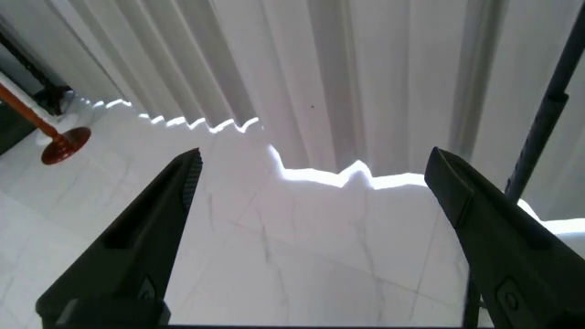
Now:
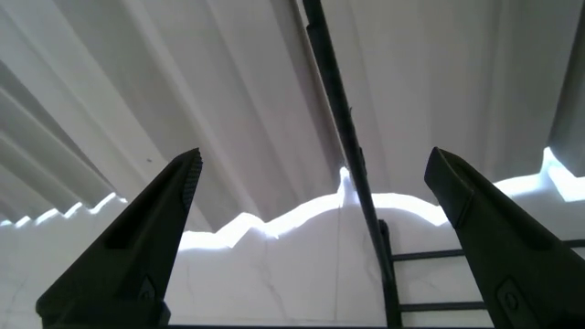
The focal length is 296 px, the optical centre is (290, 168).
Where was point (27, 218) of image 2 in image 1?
[161, 118]
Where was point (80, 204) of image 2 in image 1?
[204, 120]
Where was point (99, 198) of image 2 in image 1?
[221, 121]
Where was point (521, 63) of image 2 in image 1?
out of view
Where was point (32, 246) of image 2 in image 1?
[165, 145]
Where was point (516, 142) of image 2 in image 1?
out of view
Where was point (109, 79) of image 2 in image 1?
[290, 40]
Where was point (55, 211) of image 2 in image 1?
[183, 121]
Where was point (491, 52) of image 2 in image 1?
out of view
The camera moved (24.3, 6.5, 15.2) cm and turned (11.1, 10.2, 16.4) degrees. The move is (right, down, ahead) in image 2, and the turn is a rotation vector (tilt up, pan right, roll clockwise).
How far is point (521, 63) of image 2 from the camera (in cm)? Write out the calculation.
Match in image 1: out of view, so can't triangulate
Estimated depth ≈ 69.3 cm
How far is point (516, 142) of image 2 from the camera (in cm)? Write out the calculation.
Match in image 1: out of view, so can't triangulate
Estimated depth ≈ 82.3 cm
